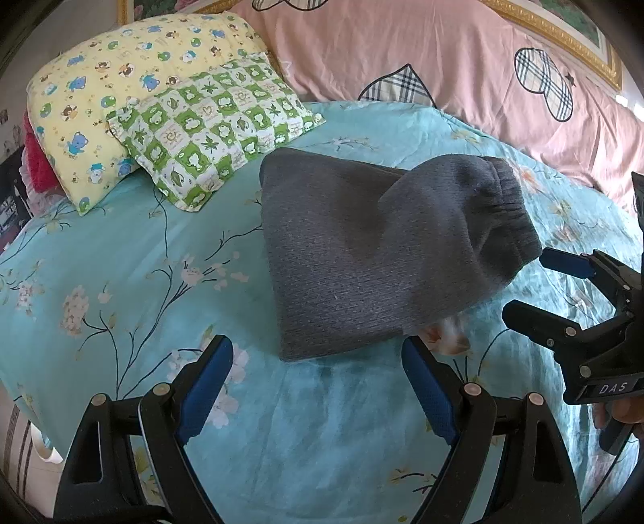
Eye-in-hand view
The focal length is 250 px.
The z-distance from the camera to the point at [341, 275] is 128 mm.
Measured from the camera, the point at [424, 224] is 145 mm away.
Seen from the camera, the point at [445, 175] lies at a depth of 163 mm.
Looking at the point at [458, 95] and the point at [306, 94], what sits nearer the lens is the point at [458, 95].
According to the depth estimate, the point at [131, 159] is 290 mm from the camera.
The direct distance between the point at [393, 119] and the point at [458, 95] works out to 168 mm.
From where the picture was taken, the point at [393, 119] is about 410 mm away.
